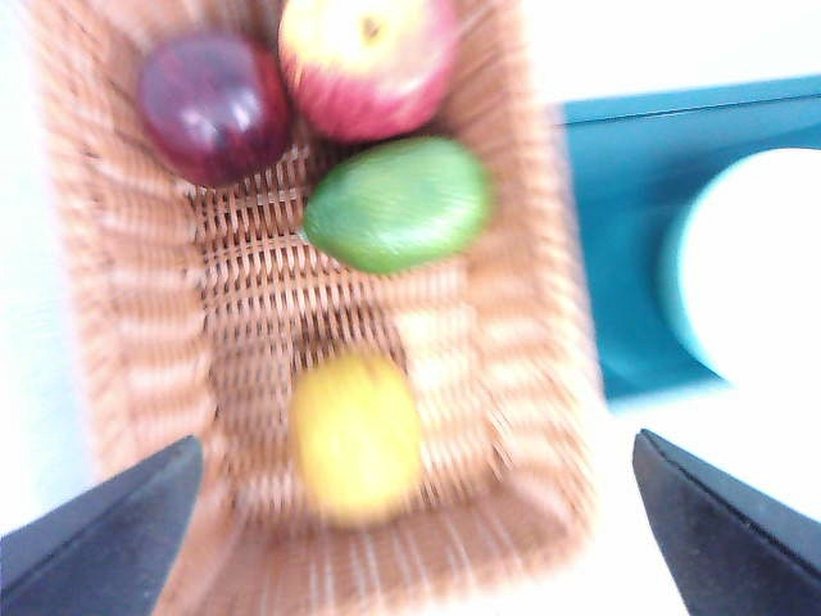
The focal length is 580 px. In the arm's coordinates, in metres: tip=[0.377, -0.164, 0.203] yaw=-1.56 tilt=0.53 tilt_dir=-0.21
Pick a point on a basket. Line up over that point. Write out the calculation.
Basket: pixel (459, 430)
Spot straight below the gripper: (386, 426)
Gap right in the image ~ 0.041 m
Gap up in the image ~ -0.004 m
Image right, in the arm's axes = (cos(yaw), sin(yaw)) = (cos(-1.56), sin(-1.56)) = (0.011, -1.000)
Image up, in the arm's axes = (-sin(yaw), cos(yaw)) = (1.000, 0.011)
Move = gap right * image right + gap up * image up = 0.041 * (0.011, -1.000) + (-0.004) * (1.000, 0.011) = (-0.004, -0.041) m
Goal = tip + move = (0.377, -0.164) + (-0.004, -0.041) = (0.373, -0.205) m
Distance to move = sqrt((-0.004)**2 + (-0.041)**2) = 0.041 m
Lined up before moving (within 0.02 m)? 0.041 >= 0.02, so no
